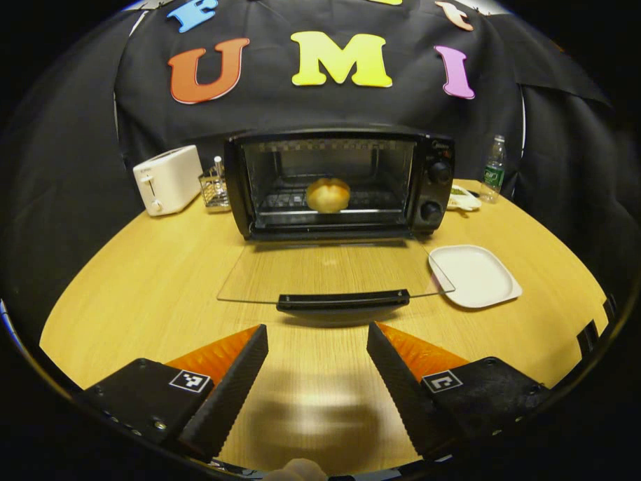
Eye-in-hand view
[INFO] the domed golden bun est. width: 6.5 cm
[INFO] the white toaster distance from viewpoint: 41.1 cm
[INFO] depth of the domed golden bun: 32.9 cm
